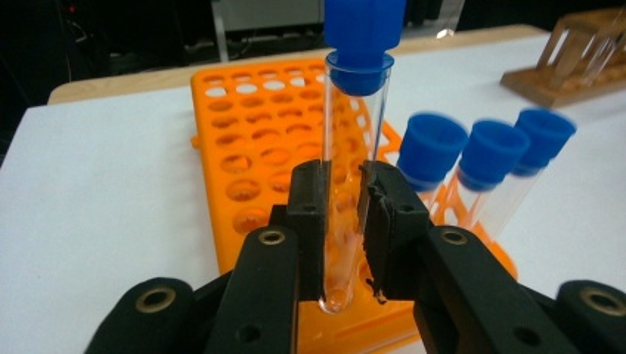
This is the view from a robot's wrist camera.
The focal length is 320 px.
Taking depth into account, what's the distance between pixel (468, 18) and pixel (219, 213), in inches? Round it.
approx. 64 inches
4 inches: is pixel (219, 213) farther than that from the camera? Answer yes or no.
yes
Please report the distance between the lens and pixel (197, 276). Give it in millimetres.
approx. 185 millimetres
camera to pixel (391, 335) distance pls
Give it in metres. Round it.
approx. 0.13 metres
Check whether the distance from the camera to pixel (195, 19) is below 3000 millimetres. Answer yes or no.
yes
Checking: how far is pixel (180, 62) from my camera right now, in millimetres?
approx. 1554 millimetres
